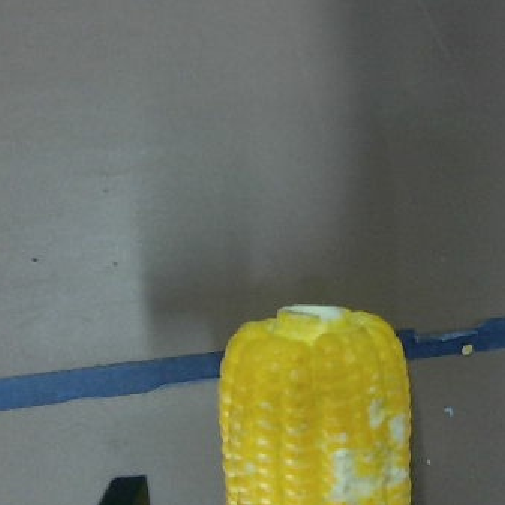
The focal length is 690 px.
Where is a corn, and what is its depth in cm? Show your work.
Pixel: (313, 387)
Opposite edges: (224, 453), (408, 451)
Span in the image = sqrt((408 - 224)^2 + (453 - 451)^2) = 184 px
True span: about 4.8 cm
Distance = focal length * true span / span in the image = 690 * 4.8 / 184 = 18.0 cm
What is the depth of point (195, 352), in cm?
21.3
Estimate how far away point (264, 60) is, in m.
0.202
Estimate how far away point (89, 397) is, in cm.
21.2
